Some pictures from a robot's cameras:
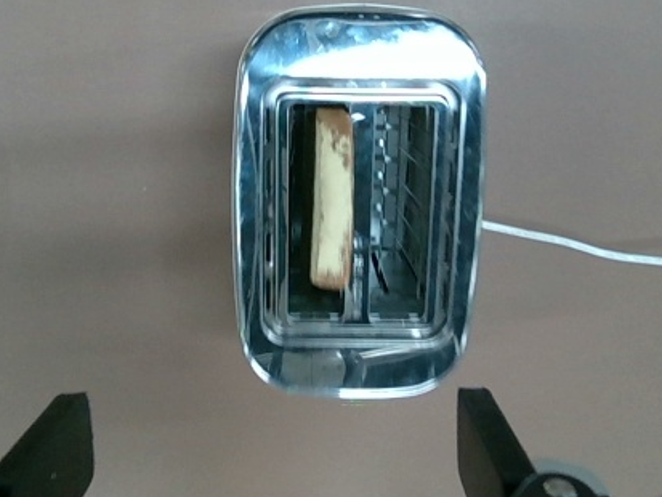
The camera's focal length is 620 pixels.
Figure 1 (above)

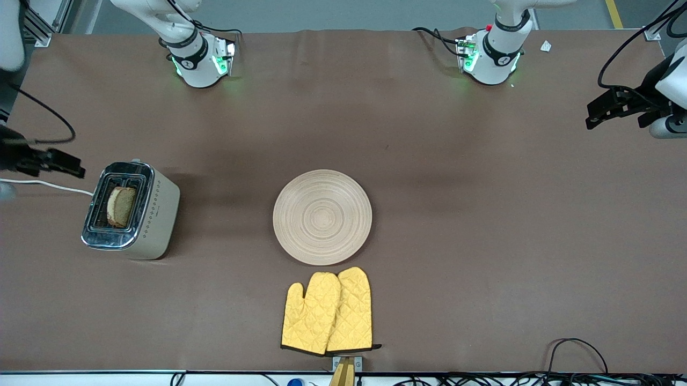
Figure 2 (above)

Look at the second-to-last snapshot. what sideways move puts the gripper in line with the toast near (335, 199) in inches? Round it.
1in right
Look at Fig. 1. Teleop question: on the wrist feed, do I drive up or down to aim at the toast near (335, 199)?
up
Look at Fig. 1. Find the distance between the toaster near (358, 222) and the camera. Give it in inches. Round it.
15in
